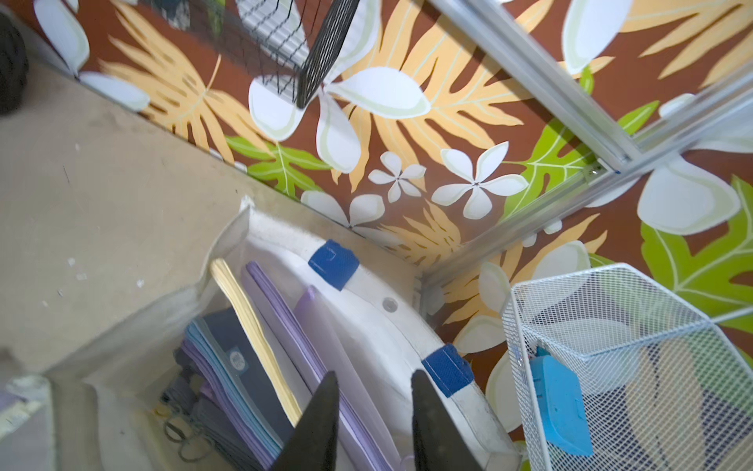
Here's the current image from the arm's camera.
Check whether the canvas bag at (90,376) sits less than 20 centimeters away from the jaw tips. Yep
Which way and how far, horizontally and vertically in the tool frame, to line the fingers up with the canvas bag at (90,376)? 14.8 centimeters left and 3.4 centimeters down
